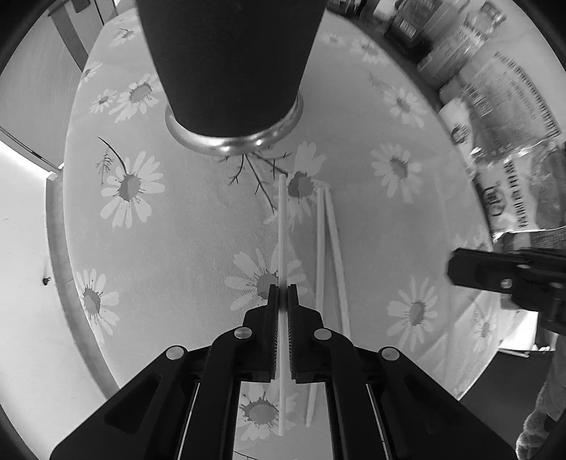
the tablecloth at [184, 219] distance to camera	5.5 inches
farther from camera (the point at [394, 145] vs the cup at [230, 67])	The point at [394, 145]
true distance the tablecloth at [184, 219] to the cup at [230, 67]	4.0 inches
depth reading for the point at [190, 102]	4.1 inches
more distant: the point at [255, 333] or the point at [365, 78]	The point at [365, 78]
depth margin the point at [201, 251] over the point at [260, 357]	2.7 inches
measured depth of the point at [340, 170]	6.5 inches
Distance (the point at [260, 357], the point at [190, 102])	5.4 inches
